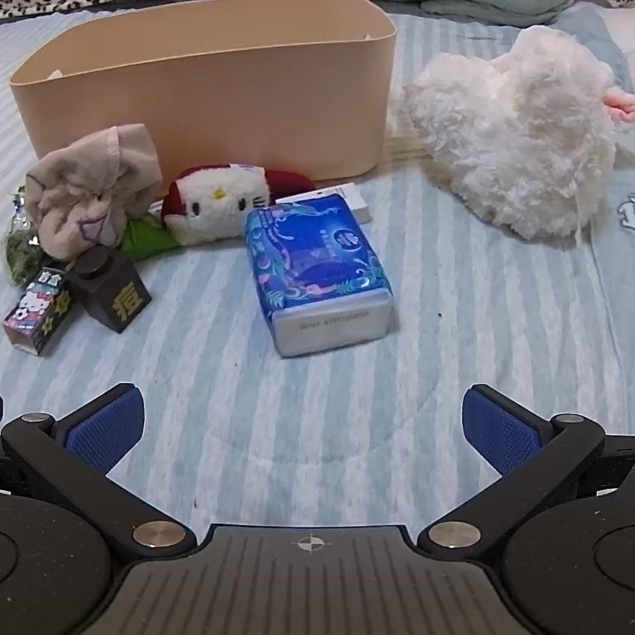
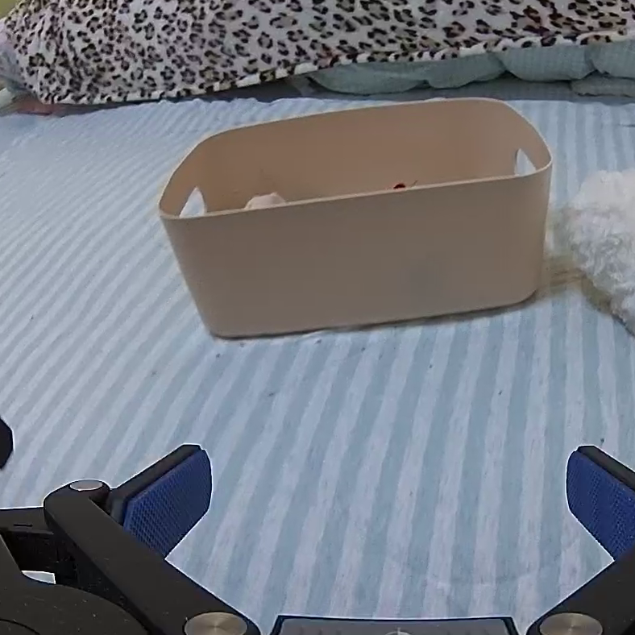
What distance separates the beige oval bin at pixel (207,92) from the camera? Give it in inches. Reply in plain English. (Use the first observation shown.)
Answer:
Roughly 12.2 in from the viewpoint.
